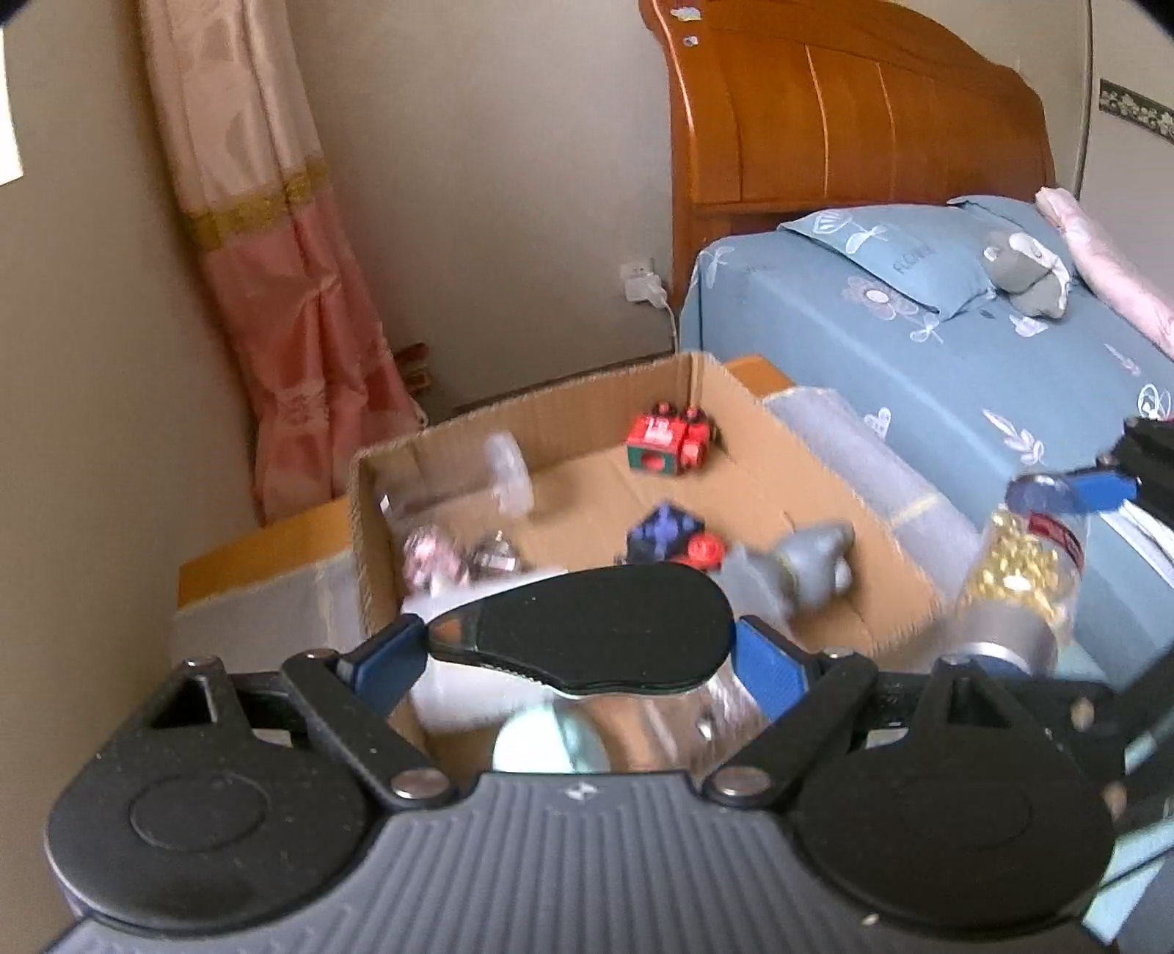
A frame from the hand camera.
Could the gripper sweep through the whole left half of the photo and hit the part of the wooden headboard at (800, 104)?
Answer:
No
Using clock directions with 12 straight ahead, is the wooden headboard at (800, 104) nearer 3 o'clock or 9 o'clock for someone behind the camera facing the same way?
Answer:
3 o'clock
